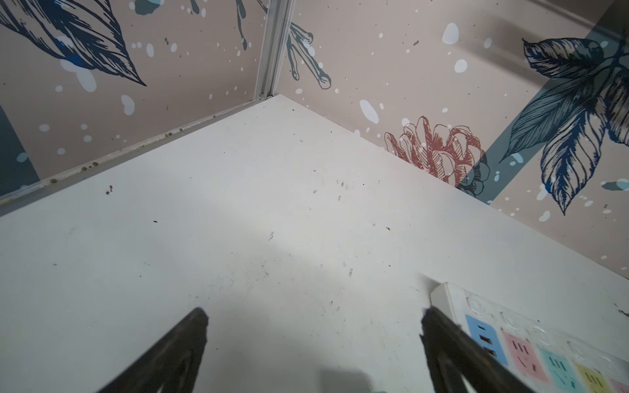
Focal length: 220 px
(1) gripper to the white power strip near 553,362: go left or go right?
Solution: Right
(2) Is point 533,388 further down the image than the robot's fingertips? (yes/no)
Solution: Yes
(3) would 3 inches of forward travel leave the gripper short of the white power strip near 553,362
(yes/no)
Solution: No
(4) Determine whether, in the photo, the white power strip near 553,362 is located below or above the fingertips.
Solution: Below
